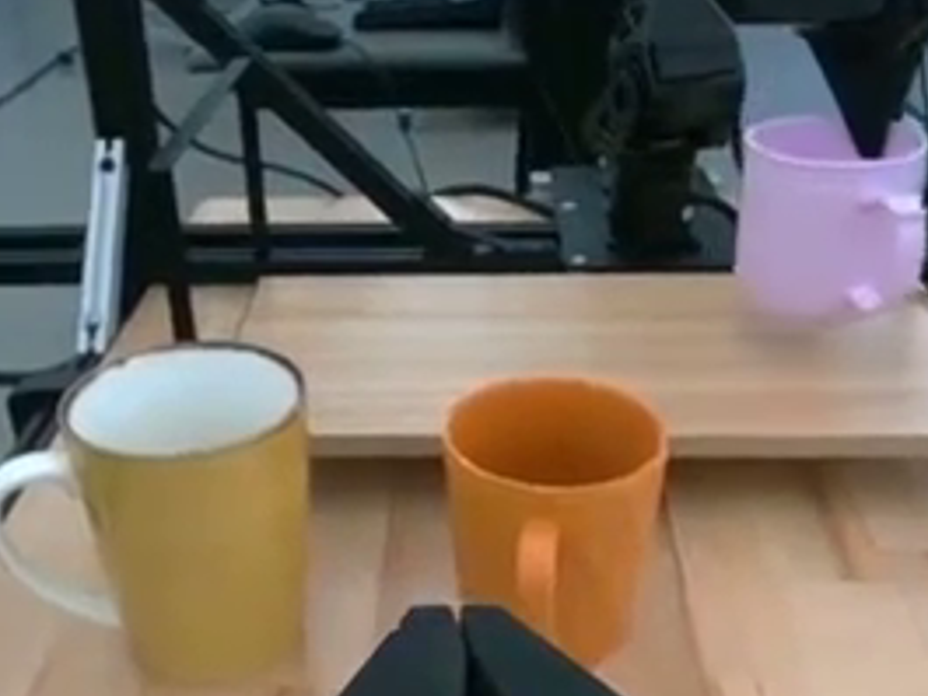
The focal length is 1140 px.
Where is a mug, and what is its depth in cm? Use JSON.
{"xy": [180, 459], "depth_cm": 40.8}
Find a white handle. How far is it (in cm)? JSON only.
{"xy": [40, 466], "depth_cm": 43.3}
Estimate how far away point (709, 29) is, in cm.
70.6
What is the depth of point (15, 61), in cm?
453.5
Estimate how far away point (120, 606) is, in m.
0.47
